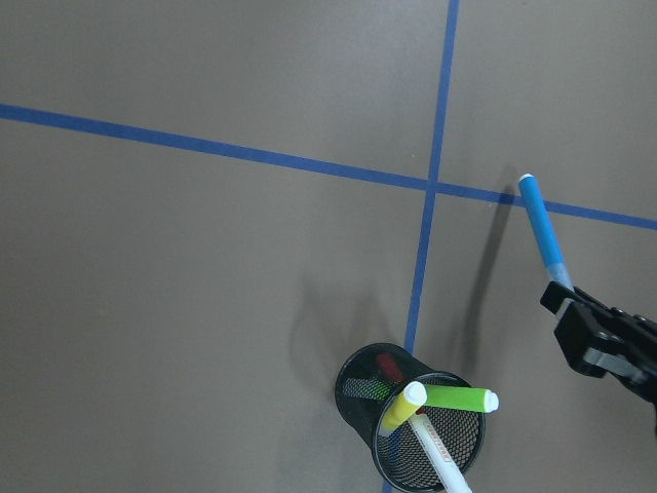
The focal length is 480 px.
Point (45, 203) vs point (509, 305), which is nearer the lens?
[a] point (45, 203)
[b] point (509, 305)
[a]

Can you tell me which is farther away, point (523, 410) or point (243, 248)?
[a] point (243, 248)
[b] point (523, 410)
[b]

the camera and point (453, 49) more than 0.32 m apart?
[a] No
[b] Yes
[b]

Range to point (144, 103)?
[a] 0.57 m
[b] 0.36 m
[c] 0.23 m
[b]

